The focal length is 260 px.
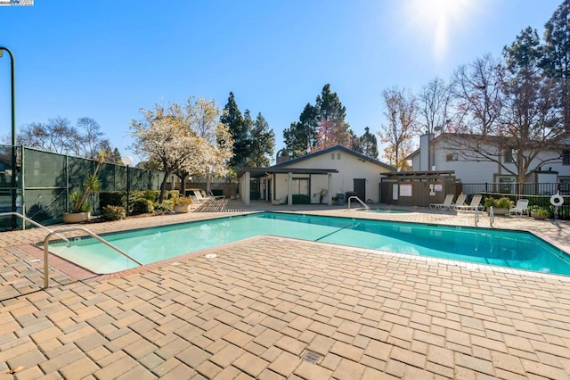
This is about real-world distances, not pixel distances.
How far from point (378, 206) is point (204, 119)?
17.2 meters

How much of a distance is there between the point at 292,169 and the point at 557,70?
2276 cm

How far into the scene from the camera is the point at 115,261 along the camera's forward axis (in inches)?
241

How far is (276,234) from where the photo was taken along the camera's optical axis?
9609 mm

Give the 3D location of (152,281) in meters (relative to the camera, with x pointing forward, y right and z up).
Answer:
(3.89, -1.95, -1.35)

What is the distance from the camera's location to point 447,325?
267cm

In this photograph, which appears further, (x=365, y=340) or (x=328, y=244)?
(x=328, y=244)

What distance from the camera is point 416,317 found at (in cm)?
283

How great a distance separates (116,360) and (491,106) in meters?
20.5

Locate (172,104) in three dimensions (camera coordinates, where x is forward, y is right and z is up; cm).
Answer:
(2259, -966, 729)

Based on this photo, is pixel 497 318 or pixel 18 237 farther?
pixel 18 237

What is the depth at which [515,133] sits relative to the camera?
1497cm

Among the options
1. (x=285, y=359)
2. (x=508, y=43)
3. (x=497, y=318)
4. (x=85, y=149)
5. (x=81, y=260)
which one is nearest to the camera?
(x=285, y=359)

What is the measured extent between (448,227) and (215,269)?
29.3 feet

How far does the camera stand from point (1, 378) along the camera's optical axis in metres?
1.93

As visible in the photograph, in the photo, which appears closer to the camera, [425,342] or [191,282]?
[425,342]

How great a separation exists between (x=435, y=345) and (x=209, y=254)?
4146 mm

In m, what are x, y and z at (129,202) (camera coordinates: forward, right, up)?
(12.20, -7.19, -0.60)

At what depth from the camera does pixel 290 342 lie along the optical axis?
2.37 m

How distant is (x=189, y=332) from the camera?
99.7 inches

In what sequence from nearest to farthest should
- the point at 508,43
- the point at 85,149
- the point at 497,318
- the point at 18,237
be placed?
1. the point at 497,318
2. the point at 18,237
3. the point at 508,43
4. the point at 85,149

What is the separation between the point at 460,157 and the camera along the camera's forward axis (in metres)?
20.9

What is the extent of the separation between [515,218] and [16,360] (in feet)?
50.7
